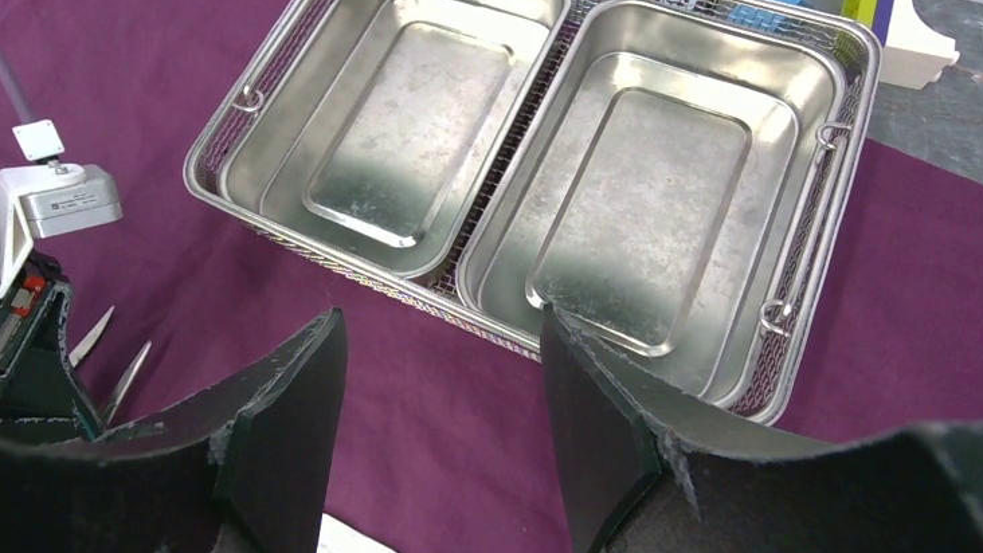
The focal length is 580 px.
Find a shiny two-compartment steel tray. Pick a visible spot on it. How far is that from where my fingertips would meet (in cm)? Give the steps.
Where the fingertips would meet: pixel (442, 322), depth ≈ 15.0 cm
Shiny two-compartment steel tray: pixel (733, 161), depth ≈ 37.2 cm
Ahead = object depth − fingertip depth = 37.2 − 15.0 = 22.2 cm
Right of the fingertips ≈ 18.6 cm
Down from the fingertips ≈ -7.8 cm
Total distance = √(ahead² + right² + down²) = √(22.2² + 18.6² + (-7.8)²) = 30.0 cm
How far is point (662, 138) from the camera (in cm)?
38.4
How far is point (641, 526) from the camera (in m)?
0.07
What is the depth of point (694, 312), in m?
0.34
